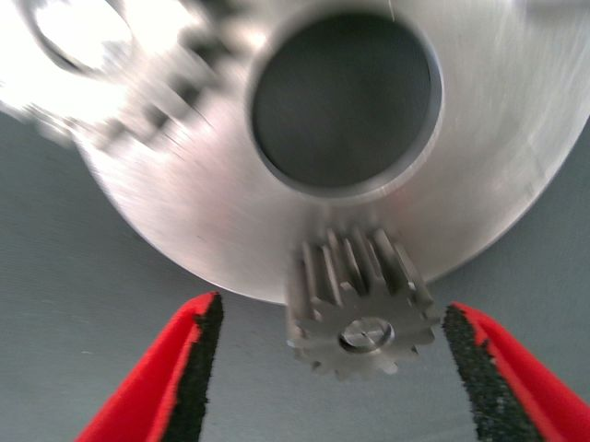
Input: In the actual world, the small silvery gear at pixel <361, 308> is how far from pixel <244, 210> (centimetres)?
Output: ~4.3 cm.
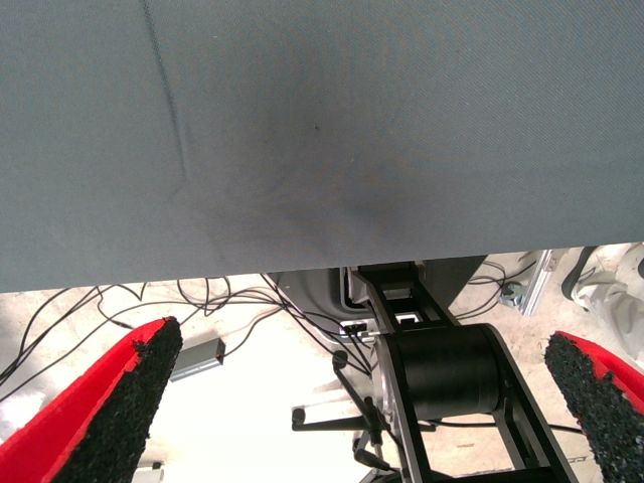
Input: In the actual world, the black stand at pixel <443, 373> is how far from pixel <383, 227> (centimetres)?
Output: ~34.7 cm.
